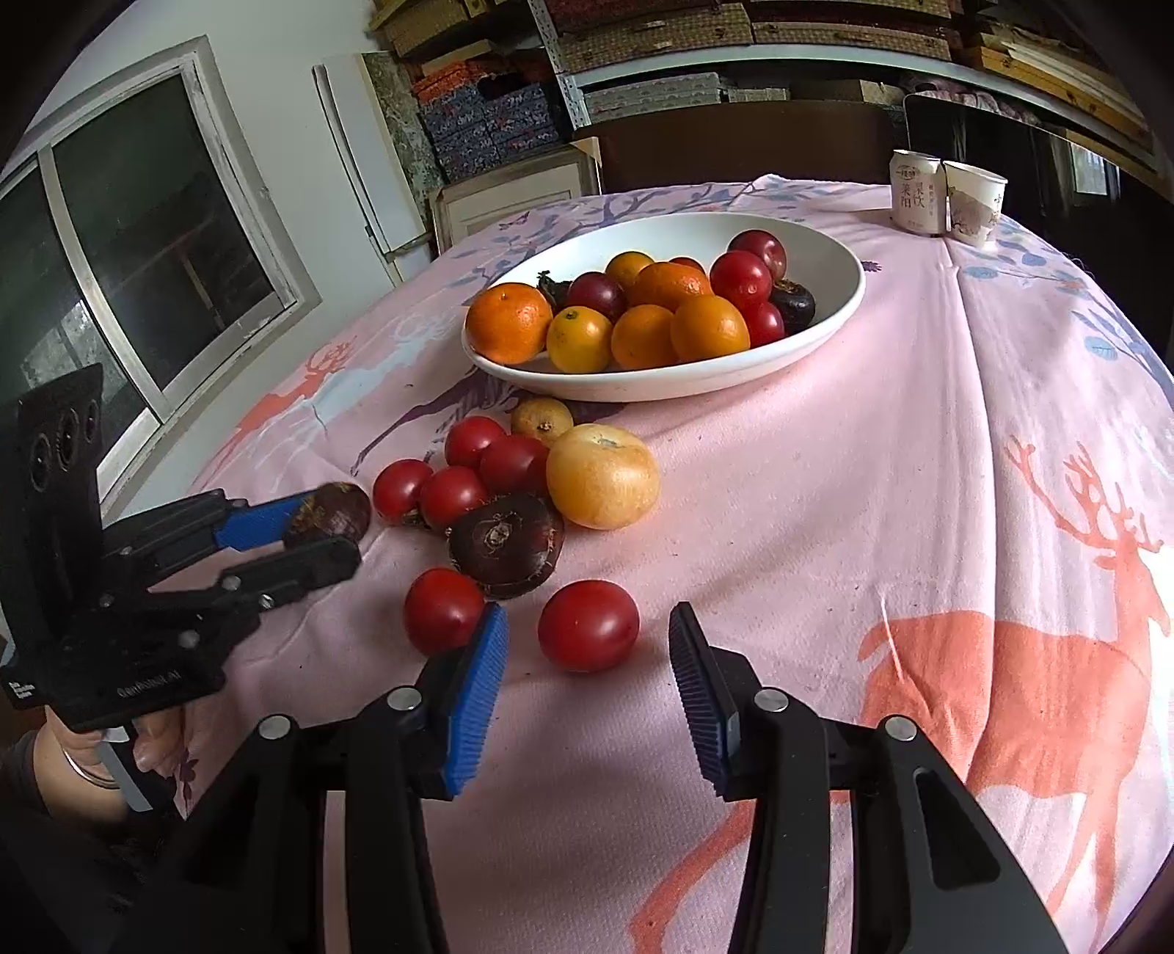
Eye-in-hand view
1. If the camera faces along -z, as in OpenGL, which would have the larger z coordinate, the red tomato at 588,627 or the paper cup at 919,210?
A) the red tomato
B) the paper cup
A
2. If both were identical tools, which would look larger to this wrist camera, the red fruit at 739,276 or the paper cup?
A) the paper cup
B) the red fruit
B
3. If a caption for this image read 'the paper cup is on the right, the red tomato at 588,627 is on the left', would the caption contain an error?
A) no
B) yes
A
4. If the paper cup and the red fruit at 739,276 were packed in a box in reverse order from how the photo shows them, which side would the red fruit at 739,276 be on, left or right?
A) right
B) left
A
